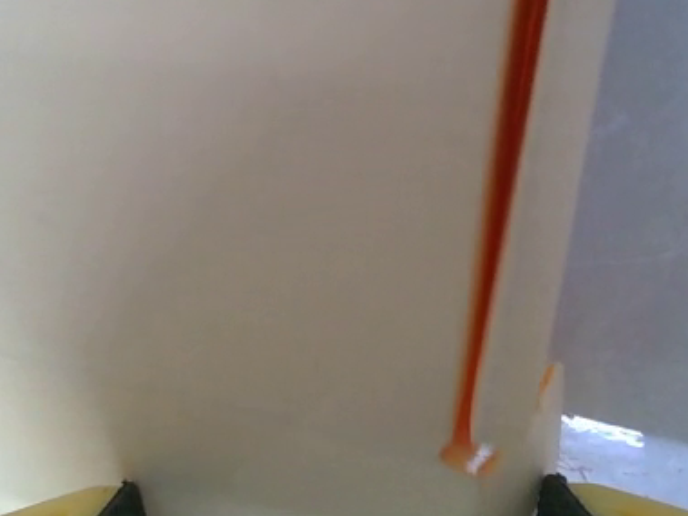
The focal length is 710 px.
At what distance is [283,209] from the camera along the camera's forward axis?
0.075 meters

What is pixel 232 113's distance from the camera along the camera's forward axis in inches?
2.87

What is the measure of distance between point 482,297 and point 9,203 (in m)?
0.056

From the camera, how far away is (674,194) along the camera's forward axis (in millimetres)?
97

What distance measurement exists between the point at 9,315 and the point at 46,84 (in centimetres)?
3.1

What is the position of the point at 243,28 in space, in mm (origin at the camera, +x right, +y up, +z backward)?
(-10, 23, -69)

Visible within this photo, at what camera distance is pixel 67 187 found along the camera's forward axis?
8.1cm

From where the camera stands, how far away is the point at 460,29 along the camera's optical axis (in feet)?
0.210

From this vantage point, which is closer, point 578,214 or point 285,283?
point 285,283

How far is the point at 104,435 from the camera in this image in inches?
3.60

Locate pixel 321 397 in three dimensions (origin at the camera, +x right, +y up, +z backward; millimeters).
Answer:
(-3, -16, -81)

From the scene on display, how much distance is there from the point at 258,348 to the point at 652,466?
67 millimetres

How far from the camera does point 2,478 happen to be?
100 mm

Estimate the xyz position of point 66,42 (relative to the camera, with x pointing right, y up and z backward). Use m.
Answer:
(-0.030, 0.023, -0.075)

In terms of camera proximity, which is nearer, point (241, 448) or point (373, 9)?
point (373, 9)

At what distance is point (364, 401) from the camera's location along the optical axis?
8.0 centimetres

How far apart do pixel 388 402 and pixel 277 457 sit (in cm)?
1.6

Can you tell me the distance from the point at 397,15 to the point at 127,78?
3.0 cm

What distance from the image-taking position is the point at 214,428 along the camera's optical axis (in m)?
0.086

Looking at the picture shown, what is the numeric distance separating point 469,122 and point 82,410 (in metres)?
0.061

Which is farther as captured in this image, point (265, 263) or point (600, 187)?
point (600, 187)
